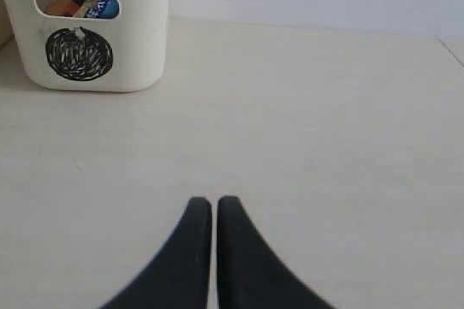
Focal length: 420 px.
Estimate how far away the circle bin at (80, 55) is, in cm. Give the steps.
Actual size ≈ 15.5 cm
Edges: (8, 8), (168, 8)
Size in pixels = 168 − 8 = 160 px
Distance from the camera = focal length × actual size / size in pixels = 420 × 15.5 / 160 = 40.7 cm
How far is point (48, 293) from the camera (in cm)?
28.2
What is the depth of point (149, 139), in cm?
41.6
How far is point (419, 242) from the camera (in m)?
0.34
